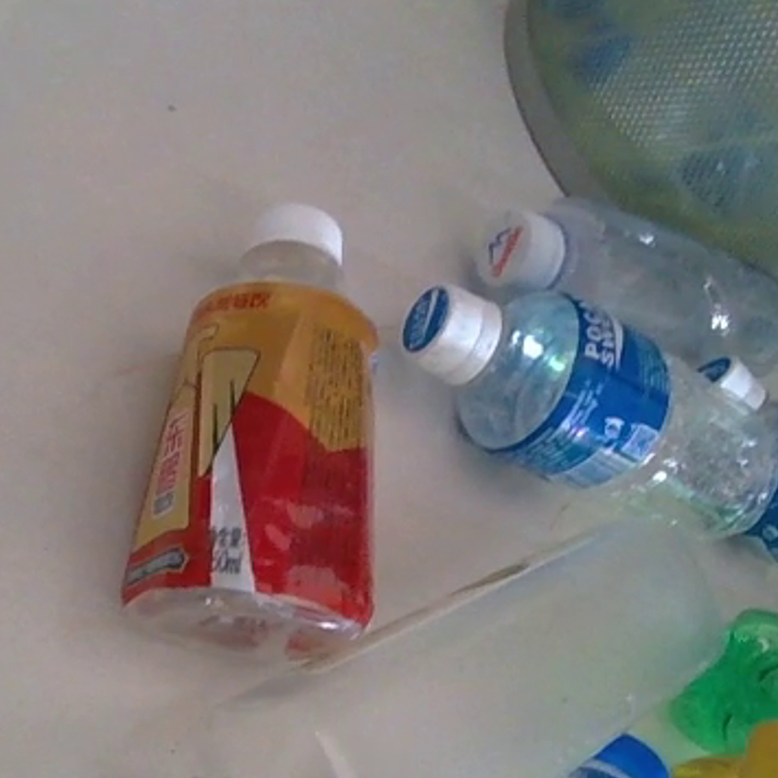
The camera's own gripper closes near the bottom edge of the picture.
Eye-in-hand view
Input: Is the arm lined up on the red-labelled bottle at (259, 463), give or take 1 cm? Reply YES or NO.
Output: NO.
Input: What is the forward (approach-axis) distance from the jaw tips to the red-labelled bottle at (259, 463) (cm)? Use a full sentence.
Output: Depth-wise, along the approach, the red-labelled bottle at (259, 463) lies in front of the fingers by 11.9 cm.
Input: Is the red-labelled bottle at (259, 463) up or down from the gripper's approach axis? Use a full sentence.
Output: To aim directly at the red-labelled bottle at (259, 463), the end effector must shift, in its own frame, down.
